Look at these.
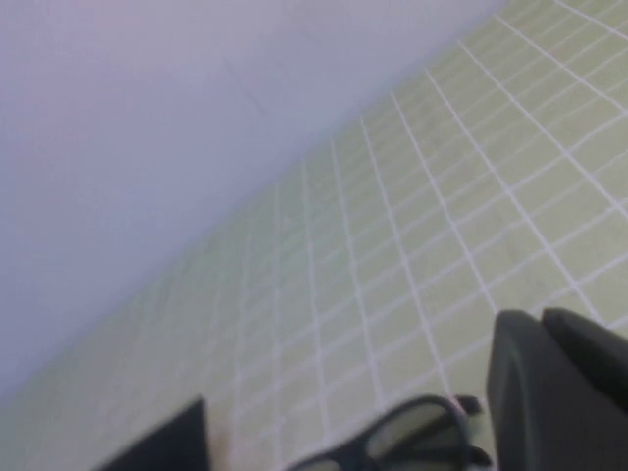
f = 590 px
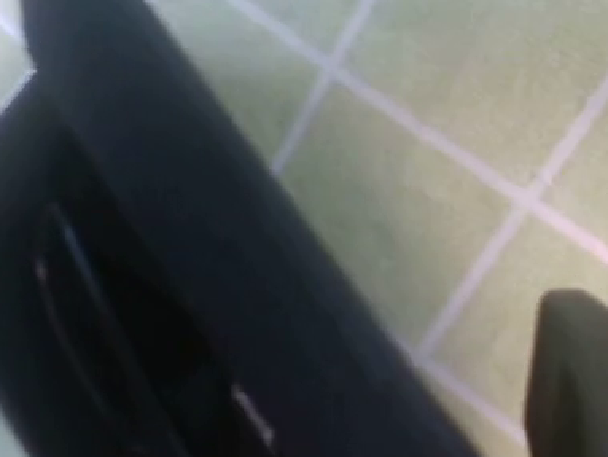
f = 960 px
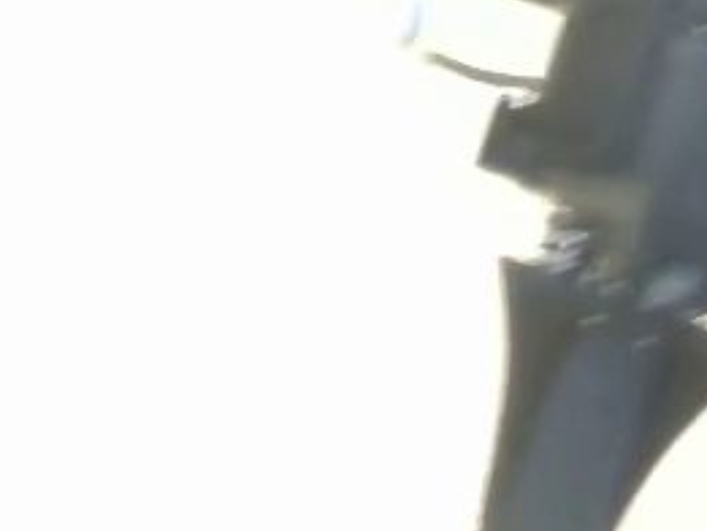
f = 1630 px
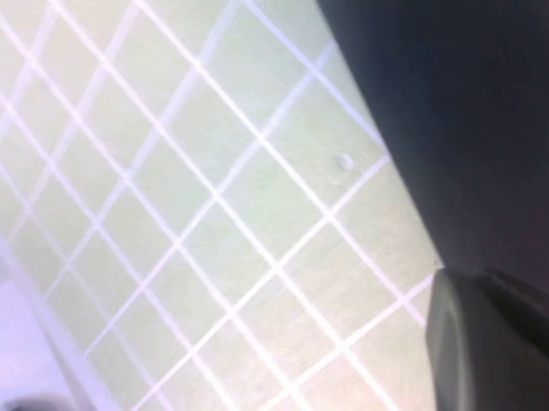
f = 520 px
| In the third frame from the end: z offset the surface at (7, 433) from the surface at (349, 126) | 6.0 centimetres. |
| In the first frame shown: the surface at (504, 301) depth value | 39.6 centimetres. |
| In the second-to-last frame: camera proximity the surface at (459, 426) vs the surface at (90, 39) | The surface at (459, 426). |
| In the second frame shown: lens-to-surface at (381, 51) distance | 19.8 centimetres. |
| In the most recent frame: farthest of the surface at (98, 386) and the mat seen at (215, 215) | The surface at (98, 386). |
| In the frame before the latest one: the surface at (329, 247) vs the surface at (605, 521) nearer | The surface at (605, 521). |
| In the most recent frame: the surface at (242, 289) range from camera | 26.2 centimetres. |
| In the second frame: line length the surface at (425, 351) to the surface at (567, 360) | 10.3 centimetres. |
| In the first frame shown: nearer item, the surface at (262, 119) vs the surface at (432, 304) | The surface at (432, 304). |
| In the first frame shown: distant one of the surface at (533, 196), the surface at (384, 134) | The surface at (384, 134). |
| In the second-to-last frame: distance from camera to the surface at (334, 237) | 64.1 centimetres. |
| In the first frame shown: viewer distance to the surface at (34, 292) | 89.4 centimetres. |
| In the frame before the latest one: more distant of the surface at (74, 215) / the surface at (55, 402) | The surface at (74, 215). |
